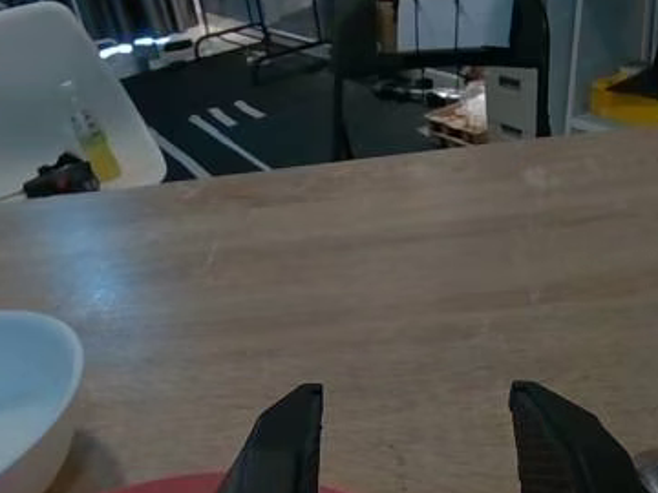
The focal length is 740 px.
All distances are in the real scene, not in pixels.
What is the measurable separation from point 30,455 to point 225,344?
147 millimetres

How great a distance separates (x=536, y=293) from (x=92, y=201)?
0.41 metres

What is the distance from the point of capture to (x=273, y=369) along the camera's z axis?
0.38 meters

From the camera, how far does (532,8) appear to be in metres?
1.35

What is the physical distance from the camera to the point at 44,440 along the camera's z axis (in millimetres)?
286

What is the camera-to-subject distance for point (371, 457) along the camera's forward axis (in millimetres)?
311

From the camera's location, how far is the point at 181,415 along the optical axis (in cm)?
35.7

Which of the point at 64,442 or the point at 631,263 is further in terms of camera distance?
the point at 631,263

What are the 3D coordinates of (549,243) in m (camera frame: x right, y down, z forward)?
(0.135, 0.000, 0.462)

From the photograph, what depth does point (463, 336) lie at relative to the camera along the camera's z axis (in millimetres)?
382

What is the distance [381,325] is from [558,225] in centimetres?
15.1

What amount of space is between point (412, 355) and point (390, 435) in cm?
6.3

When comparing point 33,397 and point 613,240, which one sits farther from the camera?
point 613,240

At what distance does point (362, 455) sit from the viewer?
1.024 ft

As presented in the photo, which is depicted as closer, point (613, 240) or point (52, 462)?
point (52, 462)

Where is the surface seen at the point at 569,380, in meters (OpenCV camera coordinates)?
(0.110, 0.062, 0.337)

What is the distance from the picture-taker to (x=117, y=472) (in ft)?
1.07

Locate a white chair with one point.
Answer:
(52,92)
